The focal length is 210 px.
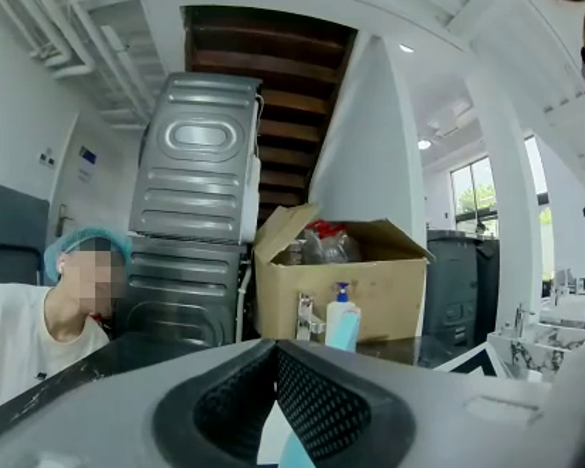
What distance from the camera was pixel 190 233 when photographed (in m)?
0.795

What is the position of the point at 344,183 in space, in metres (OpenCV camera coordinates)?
(0.441, -0.427, 1.781)

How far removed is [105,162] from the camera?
83.25 inches

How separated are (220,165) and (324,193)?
154.1 cm

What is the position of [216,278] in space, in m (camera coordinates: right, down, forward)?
(-0.300, 0.179, 0.806)

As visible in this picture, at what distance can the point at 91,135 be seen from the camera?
1.753 meters

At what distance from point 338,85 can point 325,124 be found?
0.353 meters

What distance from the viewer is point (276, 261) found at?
904 millimetres

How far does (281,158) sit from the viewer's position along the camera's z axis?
205.7 centimetres

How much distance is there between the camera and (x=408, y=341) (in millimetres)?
648

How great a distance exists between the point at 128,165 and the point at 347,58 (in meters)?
3.036

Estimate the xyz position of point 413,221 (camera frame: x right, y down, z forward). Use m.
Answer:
(0.592, -0.060, 0.983)

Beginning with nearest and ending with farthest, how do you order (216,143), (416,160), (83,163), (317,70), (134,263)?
(134,263) < (216,143) < (416,160) < (317,70) < (83,163)

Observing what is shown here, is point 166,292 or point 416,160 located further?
point 416,160

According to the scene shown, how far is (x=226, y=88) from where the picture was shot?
2.913ft

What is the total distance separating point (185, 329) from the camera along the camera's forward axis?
753mm

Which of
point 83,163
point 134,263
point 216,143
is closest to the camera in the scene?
point 134,263

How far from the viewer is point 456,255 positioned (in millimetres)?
1139

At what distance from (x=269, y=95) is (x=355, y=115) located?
73.2 centimetres

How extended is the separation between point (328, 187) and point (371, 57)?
1218mm

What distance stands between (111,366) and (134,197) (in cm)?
67.4

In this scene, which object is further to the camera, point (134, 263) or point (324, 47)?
point (324, 47)
